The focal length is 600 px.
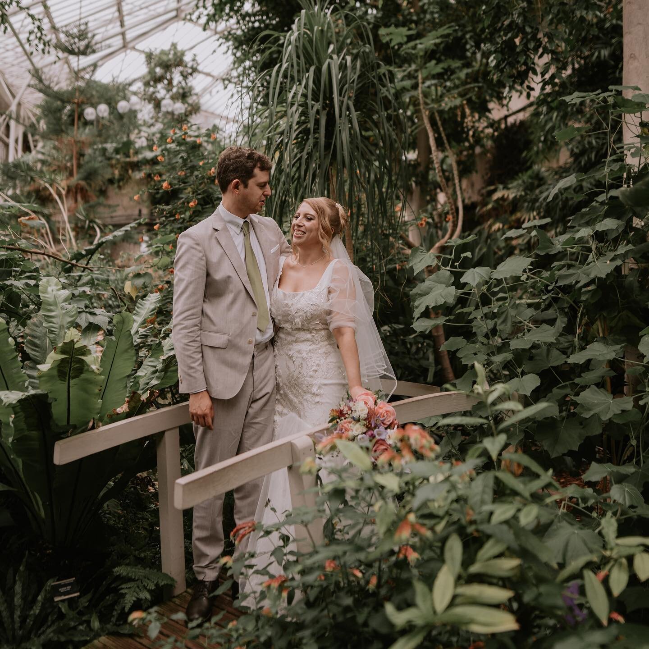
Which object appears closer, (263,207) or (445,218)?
(263,207)

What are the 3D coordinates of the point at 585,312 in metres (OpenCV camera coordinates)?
(1.05, -0.05, 2.40)

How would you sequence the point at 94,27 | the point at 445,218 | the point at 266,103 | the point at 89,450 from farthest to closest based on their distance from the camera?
the point at 94,27, the point at 445,218, the point at 266,103, the point at 89,450

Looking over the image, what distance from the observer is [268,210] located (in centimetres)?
280

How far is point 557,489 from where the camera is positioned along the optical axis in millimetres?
1374

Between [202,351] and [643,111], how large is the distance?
6.09ft

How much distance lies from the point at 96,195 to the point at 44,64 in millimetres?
3072

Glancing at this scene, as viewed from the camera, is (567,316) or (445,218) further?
(445,218)

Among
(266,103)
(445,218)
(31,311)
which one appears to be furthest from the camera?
(445,218)

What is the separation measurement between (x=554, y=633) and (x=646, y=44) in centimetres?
228

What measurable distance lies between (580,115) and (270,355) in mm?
4197

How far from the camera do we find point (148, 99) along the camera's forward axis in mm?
11508

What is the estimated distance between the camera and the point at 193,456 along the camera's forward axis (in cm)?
325

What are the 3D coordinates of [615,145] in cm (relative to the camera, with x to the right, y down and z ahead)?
(103, -63, 212)

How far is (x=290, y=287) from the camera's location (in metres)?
2.32

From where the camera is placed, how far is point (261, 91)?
3104mm

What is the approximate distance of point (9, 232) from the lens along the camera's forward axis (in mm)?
3080

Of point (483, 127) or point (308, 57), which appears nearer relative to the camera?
point (308, 57)

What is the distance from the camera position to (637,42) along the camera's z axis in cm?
242

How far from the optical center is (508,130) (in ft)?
28.6

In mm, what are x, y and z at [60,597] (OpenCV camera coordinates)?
(-824, 852, 1873)

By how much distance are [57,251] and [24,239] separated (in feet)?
5.01

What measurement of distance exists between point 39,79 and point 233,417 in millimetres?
9952
